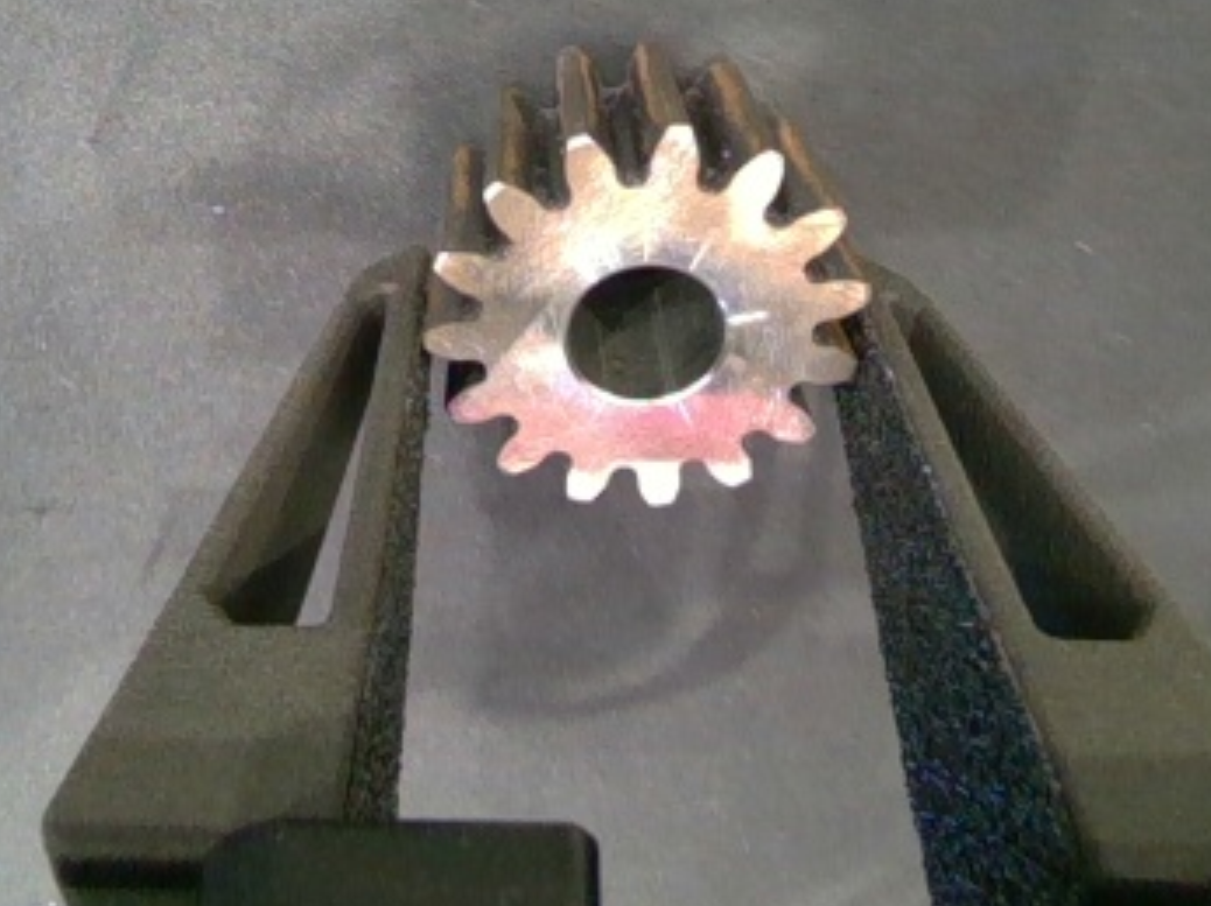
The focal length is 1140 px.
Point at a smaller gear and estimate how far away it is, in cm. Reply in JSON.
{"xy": [645, 337], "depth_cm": 11.5}
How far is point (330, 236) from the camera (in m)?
0.130
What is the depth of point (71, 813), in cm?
6.6
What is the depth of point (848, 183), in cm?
12.9
